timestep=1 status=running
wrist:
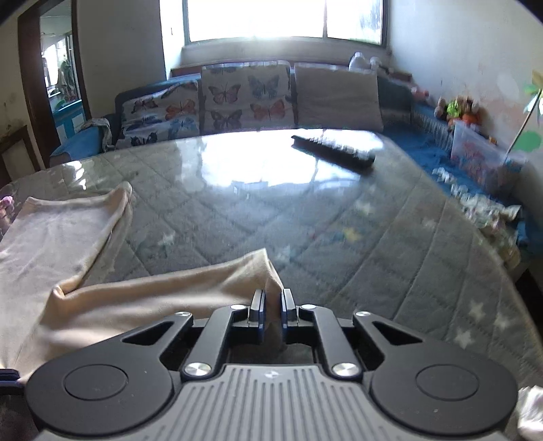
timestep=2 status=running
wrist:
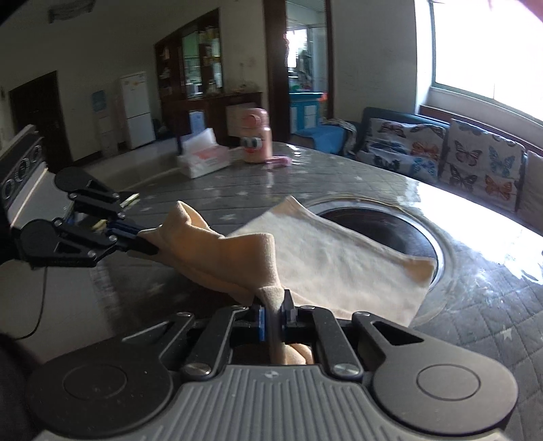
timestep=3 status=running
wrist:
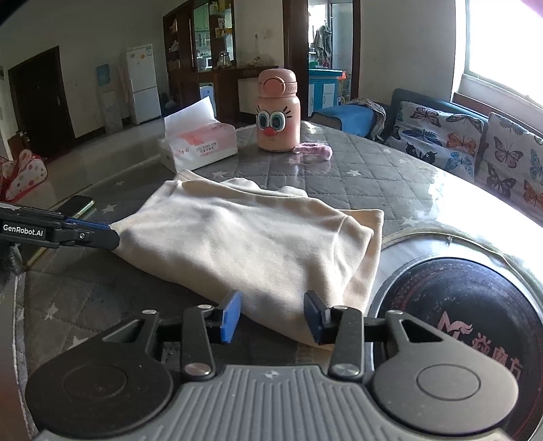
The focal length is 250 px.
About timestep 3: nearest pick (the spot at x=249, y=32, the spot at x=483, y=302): The spot at x=483, y=302
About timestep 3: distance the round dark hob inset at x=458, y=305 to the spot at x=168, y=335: 0.240 m
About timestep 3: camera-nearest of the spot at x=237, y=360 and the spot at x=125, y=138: The spot at x=237, y=360
